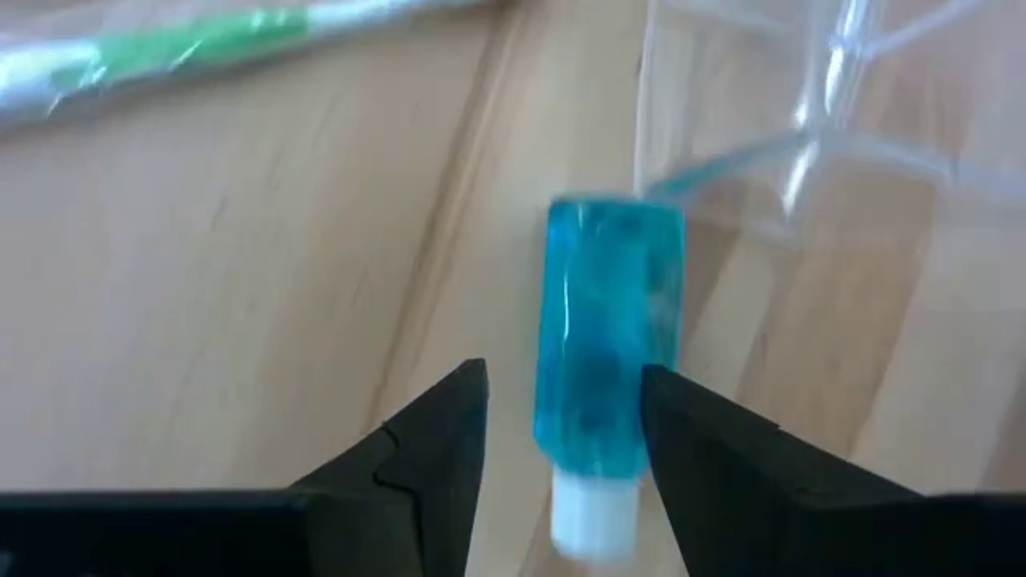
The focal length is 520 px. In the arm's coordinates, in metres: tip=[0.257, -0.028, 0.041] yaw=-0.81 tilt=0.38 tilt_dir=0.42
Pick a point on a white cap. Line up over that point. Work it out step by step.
White cap: at (593, 502)
Where the gripper would land: (538, 362)
Error right in the image: about 0.010 m
Error up in the image: about -0.032 m
Image right, in the arm's axes = (cos(yaw), sin(yaw)) = (cos(-0.81), sin(-0.81)) = (0.689, -0.724)
Image up, in the arm's axes = (-sin(yaw), cos(yaw)) = (0.724, 0.689)
Move = error right * image right + error up * image up = 0.010 * (0.689, -0.724) + (-0.032) * (0.724, 0.689) = (-0.016, -0.029) m
Target = tip + move = (0.257, -0.028) + (-0.016, -0.029) = (0.241, -0.057) m
Distance to move = sqrt((-0.016)^2 + (-0.029)^2) = 0.033 m
Lined up already (within 0.02 m)? 0.033 >= 0.02, so no
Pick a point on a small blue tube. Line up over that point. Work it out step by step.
Small blue tube: at (614, 242)
Where the gripper would land: (538, 362)
Error right in the image: about 0.013 m
Error up in the image: about 0.031 m
Image right, in the arm's axes = (cos(yaw), sin(yaw)) = (cos(-0.81), sin(-0.81)) = (0.689, -0.724)
Image up, in the arm's axes = (-sin(yaw), cos(yaw)) = (0.724, 0.689)
Move = error right * image right + error up * image up = 0.013 * (0.689, -0.724) + 0.031 * (0.724, 0.689) = (0.031, 0.012) m
Target = tip + move = (0.257, -0.028) + (0.031, 0.012) = (0.288, -0.016) m
Distance to move = sqrt(0.031^2 + 0.012^2) = 0.033 m
Lined up already (within 0.02 m)? 0.033 >= 0.02, so no
